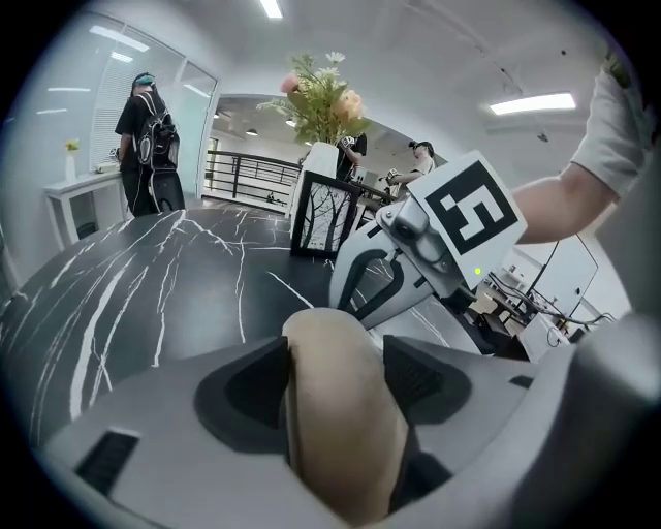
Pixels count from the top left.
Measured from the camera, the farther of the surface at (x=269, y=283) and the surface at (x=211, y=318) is the surface at (x=269, y=283).
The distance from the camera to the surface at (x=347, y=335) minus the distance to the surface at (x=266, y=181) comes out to -2947mm.
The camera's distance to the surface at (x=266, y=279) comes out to 214mm.
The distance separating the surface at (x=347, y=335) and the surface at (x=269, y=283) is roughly 147mm.
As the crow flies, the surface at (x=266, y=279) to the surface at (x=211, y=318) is 94mm.
